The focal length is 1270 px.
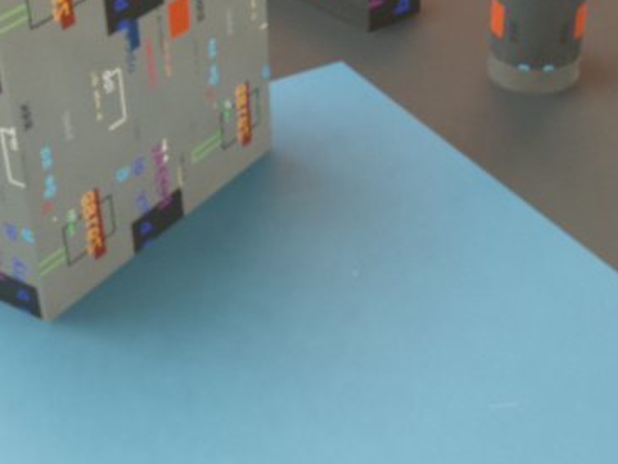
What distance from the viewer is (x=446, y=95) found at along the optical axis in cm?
71.9

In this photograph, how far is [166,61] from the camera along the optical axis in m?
0.570

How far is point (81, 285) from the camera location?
0.567m

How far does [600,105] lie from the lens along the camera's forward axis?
70.6 centimetres

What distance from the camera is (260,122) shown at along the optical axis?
0.655m

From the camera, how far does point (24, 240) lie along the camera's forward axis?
53.3cm

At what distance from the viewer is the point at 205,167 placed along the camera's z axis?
62.4cm

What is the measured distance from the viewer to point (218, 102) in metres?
0.616
